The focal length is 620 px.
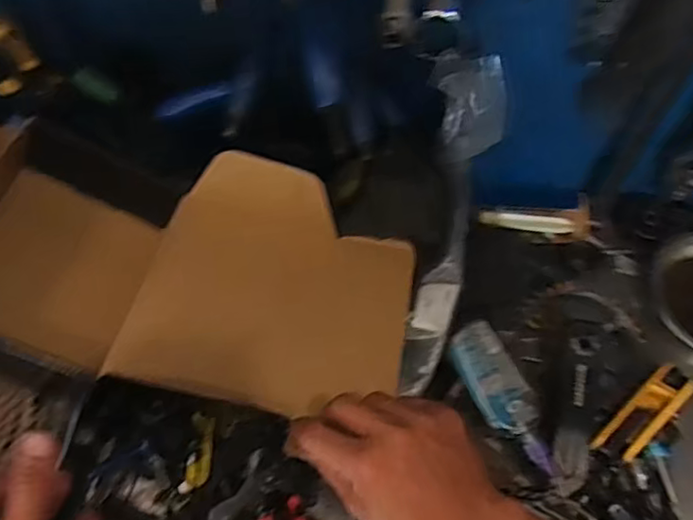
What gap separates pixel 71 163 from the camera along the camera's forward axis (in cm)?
68.8

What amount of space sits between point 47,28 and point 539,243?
22.84 inches

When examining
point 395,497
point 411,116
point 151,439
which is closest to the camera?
point 395,497

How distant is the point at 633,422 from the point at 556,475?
0.10 meters

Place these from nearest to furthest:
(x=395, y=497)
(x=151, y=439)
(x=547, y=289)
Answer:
(x=395, y=497), (x=151, y=439), (x=547, y=289)

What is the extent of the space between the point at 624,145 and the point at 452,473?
44.7cm

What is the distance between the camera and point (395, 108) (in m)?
0.61

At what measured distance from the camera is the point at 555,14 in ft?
1.84

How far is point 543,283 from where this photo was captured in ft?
2.24

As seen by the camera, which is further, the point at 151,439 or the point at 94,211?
the point at 94,211

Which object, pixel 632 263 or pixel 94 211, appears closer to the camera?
pixel 94 211

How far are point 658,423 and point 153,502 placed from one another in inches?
18.90

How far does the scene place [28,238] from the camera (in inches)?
22.89

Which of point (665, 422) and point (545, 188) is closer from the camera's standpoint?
point (665, 422)

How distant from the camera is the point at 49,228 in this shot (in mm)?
594

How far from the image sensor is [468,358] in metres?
0.60

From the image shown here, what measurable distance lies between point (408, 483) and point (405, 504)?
0.041 ft

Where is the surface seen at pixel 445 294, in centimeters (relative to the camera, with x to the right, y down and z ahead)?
(9.0, 3.1, 57.4)

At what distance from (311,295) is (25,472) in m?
0.29

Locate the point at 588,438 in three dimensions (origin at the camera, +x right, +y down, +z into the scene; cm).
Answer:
(22.8, 16.8, 60.1)

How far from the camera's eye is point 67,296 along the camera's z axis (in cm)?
59.0

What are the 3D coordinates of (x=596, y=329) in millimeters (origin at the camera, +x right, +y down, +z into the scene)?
(254, 71, 649)

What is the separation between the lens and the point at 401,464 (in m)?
0.38
